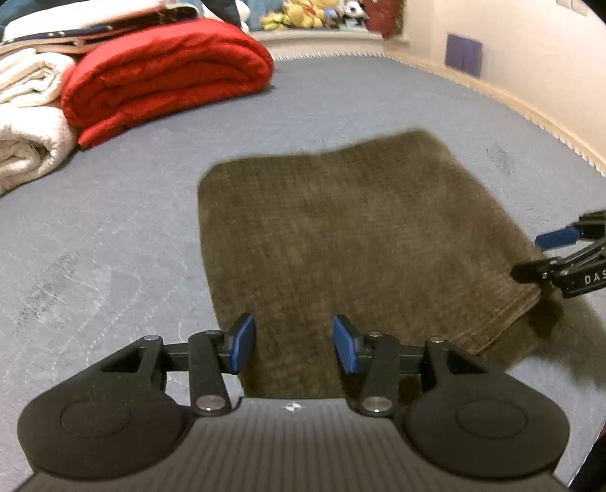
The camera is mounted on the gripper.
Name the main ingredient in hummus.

Chickpeas

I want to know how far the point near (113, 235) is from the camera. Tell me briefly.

I'd say 32.6 cm.

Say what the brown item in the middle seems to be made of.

Soft woven fabric

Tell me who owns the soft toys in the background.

I can't tell from the photo who owns them.

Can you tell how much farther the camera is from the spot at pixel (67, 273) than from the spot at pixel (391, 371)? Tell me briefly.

That's about 20.3 cm.

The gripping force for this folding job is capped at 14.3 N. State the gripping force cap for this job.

14.3 N

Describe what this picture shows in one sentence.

A black gripper with blue-tipped fingers faces a brown cloth on a grey-blue surface, with another gripper at the right and folded bedding and soft toys behind.

